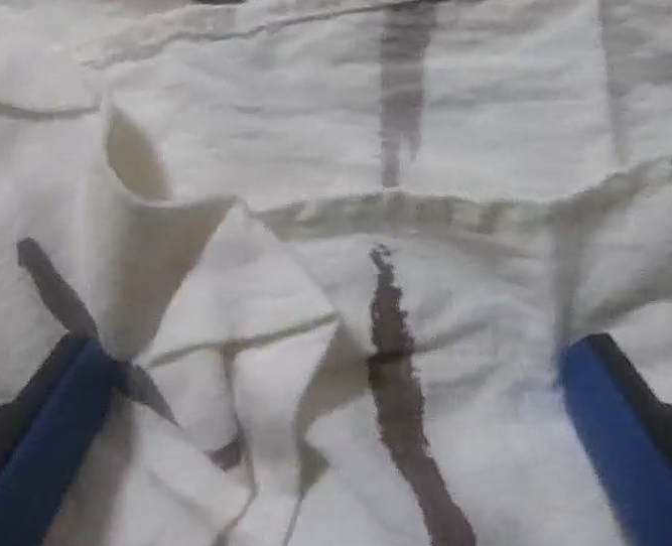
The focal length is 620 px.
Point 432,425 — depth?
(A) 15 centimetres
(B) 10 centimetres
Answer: (B)
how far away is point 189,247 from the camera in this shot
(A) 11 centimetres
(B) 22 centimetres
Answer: (A)
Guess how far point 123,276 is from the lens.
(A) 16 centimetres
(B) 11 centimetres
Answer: (B)
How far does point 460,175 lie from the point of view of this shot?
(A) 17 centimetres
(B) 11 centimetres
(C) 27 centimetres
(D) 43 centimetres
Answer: (B)
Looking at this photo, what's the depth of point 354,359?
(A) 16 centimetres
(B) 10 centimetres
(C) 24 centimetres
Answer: (B)
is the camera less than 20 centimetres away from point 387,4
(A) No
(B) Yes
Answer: (B)
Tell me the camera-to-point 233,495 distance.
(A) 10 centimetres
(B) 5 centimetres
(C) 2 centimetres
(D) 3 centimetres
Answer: (A)
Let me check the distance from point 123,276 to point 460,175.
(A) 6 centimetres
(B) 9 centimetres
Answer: (A)
